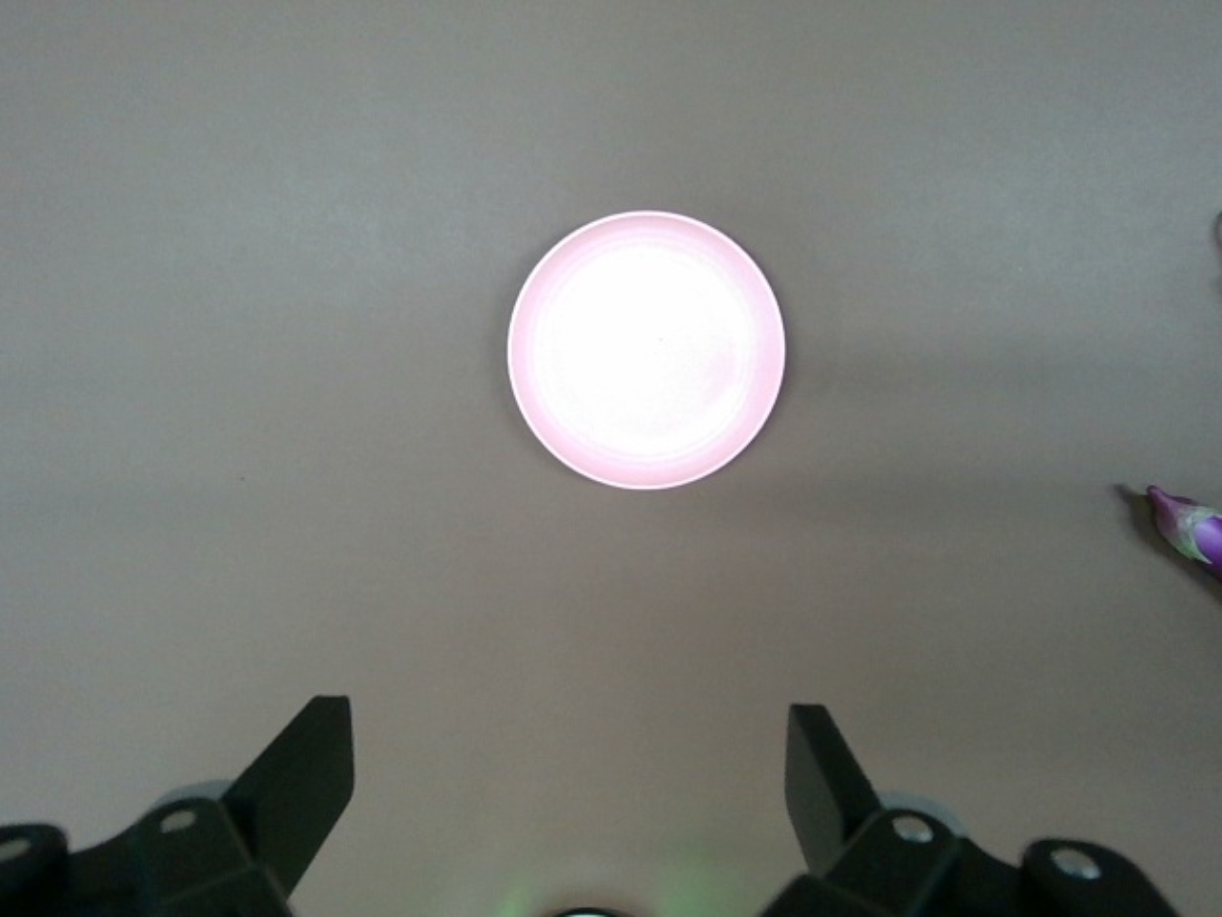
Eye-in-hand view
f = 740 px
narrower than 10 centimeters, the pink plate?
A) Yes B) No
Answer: B) No
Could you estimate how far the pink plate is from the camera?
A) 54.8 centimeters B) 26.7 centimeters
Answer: A) 54.8 centimeters
